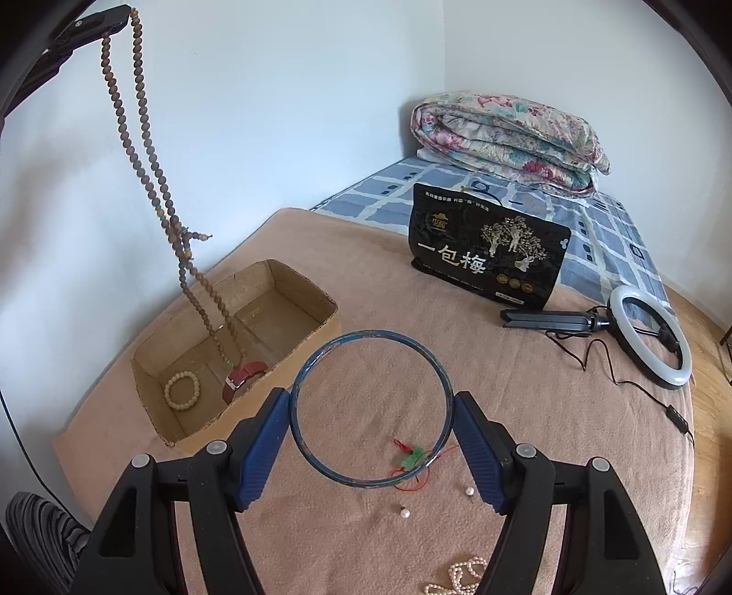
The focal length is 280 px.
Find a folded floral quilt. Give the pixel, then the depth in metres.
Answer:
(508,133), 0.728 metres

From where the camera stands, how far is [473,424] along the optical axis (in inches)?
3.48

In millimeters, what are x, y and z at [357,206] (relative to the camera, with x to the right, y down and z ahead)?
(-27, -278, 666)

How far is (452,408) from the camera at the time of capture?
10.7 cm

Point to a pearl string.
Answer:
[462, 575]

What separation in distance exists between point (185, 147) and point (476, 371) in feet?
1.904

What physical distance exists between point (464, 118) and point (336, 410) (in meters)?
0.994

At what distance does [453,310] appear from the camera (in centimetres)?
40.3

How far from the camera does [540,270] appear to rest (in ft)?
1.089

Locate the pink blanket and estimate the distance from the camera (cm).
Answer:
(503, 366), 33.2 cm

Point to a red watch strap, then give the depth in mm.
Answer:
[245,375], 271 mm

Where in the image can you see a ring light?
(650, 341)

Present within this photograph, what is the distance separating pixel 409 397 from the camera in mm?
312

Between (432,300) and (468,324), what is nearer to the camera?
(468,324)

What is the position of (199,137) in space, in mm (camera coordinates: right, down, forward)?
(-300, -322, 359)

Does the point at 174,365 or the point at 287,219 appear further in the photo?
the point at 287,219

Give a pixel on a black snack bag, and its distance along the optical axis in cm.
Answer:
(490,252), 36.9 cm

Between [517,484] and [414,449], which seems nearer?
[517,484]

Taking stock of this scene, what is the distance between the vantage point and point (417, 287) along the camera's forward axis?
0.437 m

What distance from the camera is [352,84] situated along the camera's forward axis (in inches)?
23.54

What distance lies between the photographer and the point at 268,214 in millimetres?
594

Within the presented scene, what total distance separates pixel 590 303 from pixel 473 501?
1.344ft

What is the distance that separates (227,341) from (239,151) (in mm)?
378
